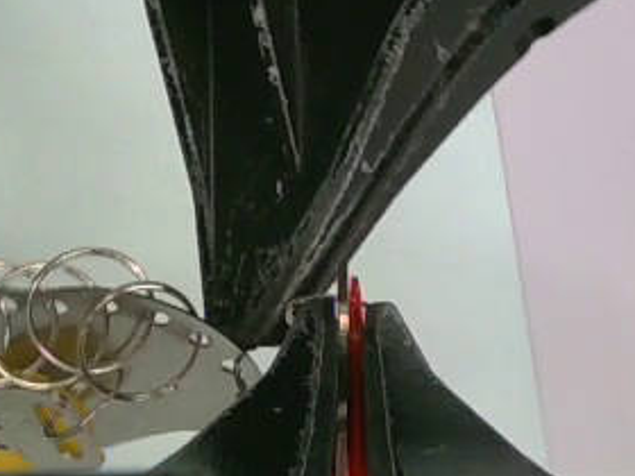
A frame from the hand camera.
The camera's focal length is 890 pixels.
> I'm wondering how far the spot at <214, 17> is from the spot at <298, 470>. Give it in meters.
0.109 meters
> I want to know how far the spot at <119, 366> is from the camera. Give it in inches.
7.8 inches
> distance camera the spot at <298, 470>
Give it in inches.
3.1 inches
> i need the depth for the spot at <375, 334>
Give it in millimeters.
120 millimeters
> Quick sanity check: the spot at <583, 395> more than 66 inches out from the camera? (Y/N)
N
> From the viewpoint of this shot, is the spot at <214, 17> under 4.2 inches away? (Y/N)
N
